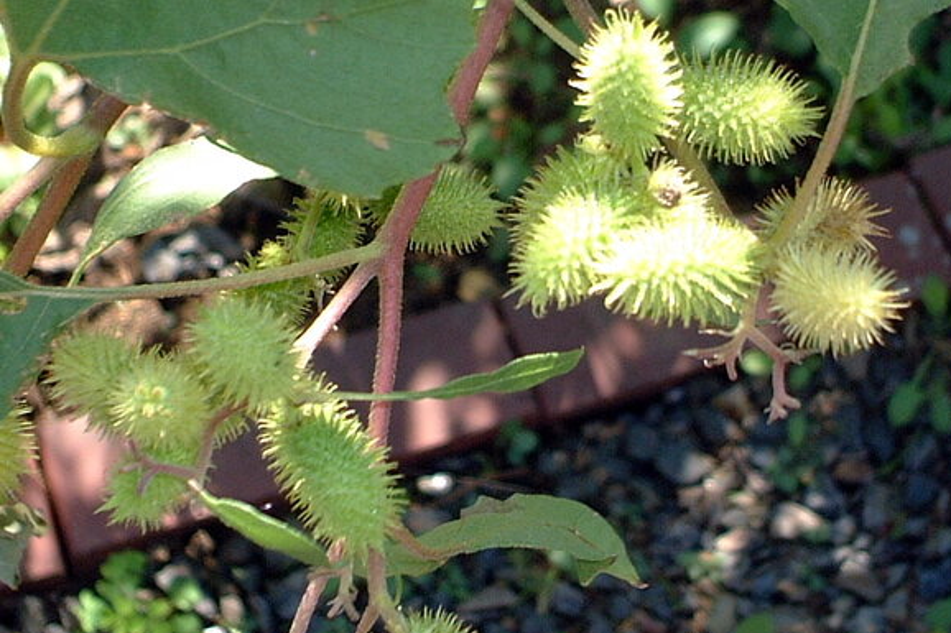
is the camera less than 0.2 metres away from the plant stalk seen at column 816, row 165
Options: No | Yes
No
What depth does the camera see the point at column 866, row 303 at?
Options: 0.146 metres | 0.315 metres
0.315 metres
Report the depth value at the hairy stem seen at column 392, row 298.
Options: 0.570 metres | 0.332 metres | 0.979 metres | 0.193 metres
0.332 metres
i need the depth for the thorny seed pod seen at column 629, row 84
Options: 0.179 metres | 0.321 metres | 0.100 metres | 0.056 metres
0.321 metres
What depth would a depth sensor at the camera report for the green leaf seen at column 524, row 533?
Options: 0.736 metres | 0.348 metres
0.348 metres
